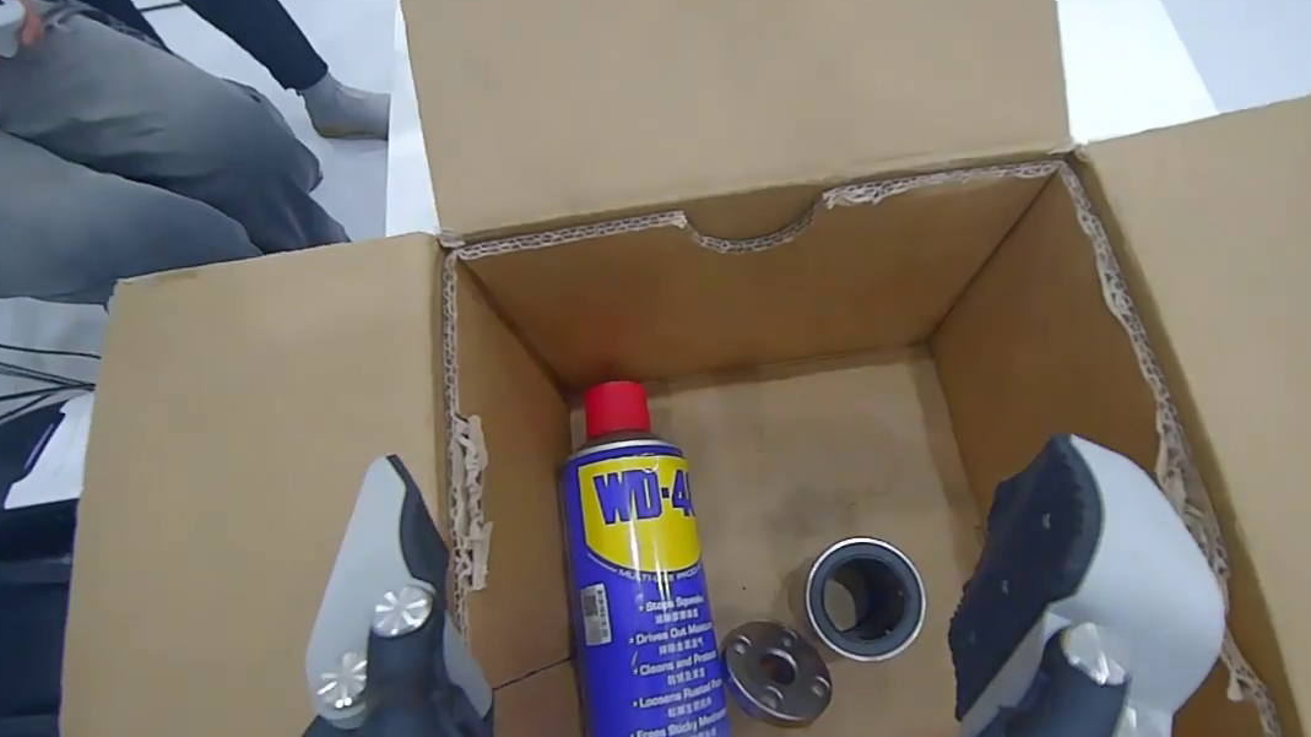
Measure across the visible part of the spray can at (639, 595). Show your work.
Actual span ≈ 6.1 cm
Endpoints: (571, 604), (706, 588)
Span in the image = sqrt((706 - 571)^2 + (604 - 588)^2) = 136 px
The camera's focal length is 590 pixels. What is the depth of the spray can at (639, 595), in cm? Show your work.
Depth = focal length * actual span / span in the image = 590 * 6.1 / 136 = 26.5 cm
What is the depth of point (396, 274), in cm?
19.7
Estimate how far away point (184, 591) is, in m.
0.167
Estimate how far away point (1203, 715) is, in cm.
17.6
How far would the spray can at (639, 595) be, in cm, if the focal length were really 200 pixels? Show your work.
Depth = focal length * actual span / span in the image = 200 * 6.1 / 136 = 9.0 cm
